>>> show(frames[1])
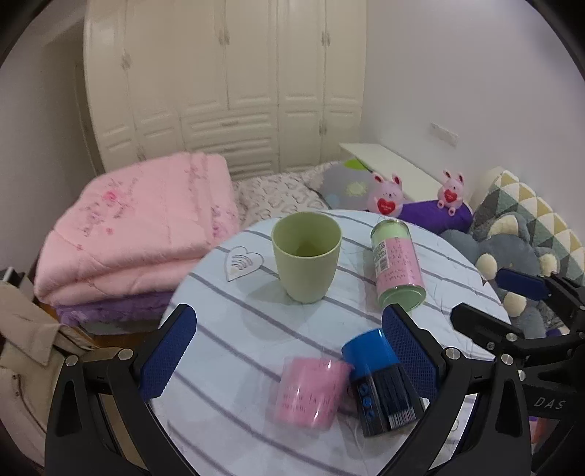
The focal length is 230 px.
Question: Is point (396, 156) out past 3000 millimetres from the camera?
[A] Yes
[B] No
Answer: B

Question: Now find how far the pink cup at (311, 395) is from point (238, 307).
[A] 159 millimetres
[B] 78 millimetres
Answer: A

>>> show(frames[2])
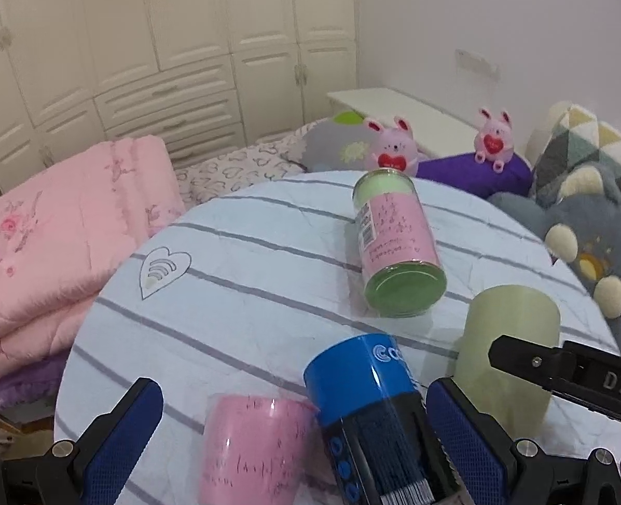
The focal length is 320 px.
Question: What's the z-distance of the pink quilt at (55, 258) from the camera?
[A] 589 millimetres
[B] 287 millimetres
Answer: A

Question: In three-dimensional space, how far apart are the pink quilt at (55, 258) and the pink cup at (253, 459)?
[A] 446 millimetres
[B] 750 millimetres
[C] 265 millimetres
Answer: B

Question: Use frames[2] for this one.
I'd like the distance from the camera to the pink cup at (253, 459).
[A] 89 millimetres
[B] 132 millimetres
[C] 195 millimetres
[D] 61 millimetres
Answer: B

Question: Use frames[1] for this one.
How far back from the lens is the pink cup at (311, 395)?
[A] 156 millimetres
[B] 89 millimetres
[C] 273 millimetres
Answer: A

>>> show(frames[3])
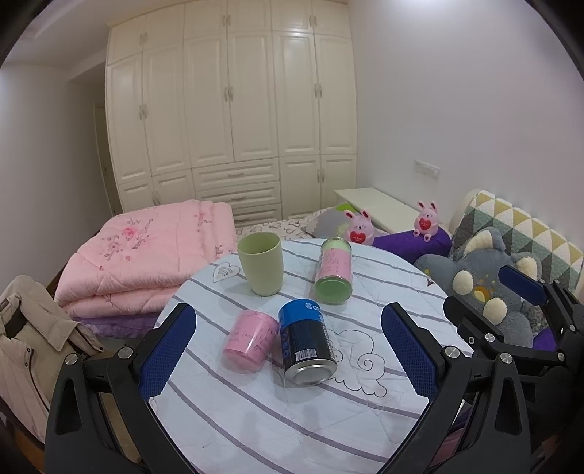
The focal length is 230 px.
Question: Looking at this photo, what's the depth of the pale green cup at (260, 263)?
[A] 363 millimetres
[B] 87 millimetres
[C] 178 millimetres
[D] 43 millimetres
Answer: A

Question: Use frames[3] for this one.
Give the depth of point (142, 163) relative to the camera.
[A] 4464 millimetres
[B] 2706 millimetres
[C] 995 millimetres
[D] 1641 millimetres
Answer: D

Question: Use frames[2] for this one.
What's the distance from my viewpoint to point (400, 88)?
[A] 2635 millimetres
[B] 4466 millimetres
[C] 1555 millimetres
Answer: C

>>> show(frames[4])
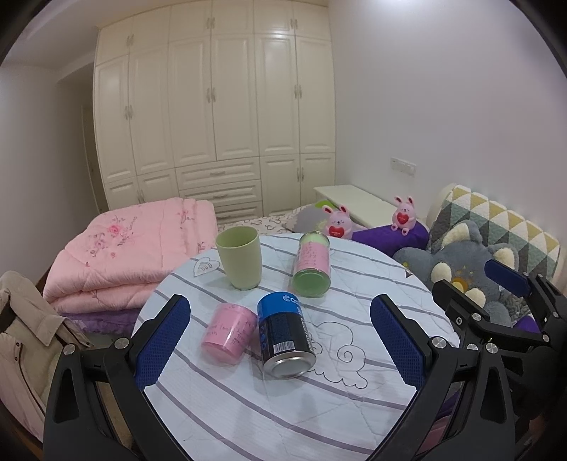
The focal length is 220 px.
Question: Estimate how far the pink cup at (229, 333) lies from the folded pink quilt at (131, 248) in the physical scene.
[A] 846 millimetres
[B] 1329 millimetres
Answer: A

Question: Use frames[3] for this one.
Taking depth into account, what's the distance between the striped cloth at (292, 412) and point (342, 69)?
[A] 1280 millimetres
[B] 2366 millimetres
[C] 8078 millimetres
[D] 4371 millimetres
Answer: B

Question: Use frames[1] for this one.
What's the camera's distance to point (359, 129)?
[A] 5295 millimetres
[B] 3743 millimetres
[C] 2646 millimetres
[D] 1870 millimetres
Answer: D

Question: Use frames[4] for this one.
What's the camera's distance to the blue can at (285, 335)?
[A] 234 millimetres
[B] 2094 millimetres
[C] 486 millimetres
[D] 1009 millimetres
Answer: A

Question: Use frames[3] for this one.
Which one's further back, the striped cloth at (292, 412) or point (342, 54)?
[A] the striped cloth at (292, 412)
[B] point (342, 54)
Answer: B

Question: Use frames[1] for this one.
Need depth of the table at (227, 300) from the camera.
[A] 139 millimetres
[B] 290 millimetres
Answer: B

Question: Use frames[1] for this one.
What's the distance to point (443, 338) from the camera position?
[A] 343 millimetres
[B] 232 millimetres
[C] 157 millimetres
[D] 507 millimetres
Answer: B

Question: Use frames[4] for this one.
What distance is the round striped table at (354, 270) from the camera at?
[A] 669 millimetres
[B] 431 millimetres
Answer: B

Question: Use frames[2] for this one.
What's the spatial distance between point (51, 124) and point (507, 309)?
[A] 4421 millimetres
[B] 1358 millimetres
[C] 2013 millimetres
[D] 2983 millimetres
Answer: C

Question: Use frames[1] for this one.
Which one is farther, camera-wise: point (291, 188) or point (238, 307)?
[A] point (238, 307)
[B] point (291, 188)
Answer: B

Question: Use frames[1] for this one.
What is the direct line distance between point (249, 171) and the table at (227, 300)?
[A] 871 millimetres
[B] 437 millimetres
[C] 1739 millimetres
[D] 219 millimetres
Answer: C

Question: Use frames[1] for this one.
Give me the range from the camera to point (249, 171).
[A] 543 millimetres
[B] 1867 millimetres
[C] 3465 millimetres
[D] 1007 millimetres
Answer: B

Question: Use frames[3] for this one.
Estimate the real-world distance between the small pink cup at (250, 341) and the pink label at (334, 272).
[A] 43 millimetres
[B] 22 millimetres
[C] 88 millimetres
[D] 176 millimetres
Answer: D

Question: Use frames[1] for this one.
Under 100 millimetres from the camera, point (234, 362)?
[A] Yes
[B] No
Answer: B

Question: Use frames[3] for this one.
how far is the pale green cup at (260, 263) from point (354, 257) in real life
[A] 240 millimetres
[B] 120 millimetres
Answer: A

